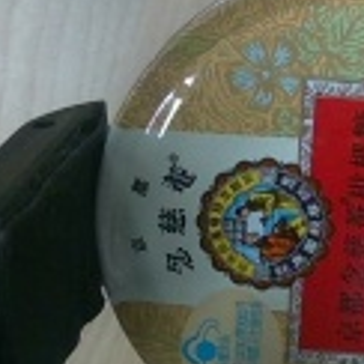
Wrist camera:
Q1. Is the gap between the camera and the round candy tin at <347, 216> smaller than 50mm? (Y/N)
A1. N

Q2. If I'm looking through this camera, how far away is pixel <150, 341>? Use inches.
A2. 3.7in

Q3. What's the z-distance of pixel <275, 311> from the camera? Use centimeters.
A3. 8.9cm

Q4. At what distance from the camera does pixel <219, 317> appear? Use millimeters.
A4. 91mm

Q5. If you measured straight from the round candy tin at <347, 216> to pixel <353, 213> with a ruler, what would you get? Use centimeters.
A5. 0.1cm

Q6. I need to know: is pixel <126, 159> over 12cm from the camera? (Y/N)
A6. N

